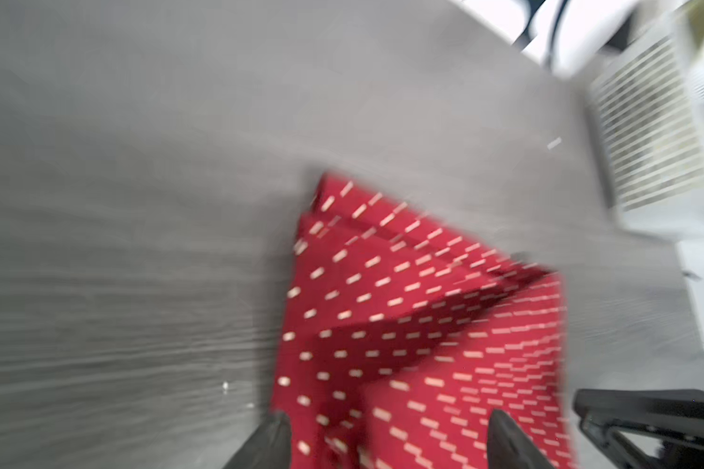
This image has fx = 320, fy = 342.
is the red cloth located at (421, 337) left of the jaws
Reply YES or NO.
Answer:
NO
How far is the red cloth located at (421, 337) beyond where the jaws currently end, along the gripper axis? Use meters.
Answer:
Approx. 0.078 meters
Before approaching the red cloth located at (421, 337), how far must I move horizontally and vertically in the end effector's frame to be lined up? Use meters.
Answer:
0.024 meters to the right; 0.034 meters down
